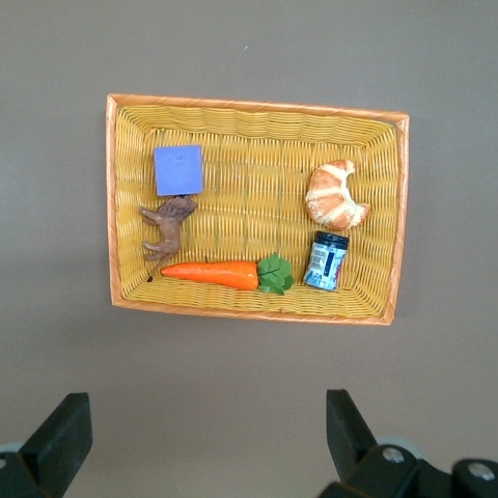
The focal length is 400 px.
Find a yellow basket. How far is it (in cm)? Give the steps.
Location: (263, 149)
Edges: (107, 201), (404, 219)
Size in pixels = sqrt((404 - 107)^2 + (219 - 201)^2) = 298 px
Physical size ≈ 39.0 cm
Distance from the camera = focal length * physical size / size in pixels = 400 * 39.0 / 298 = 52.3 cm
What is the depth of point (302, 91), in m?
0.560
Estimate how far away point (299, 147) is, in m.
0.569
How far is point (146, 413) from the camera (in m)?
0.617
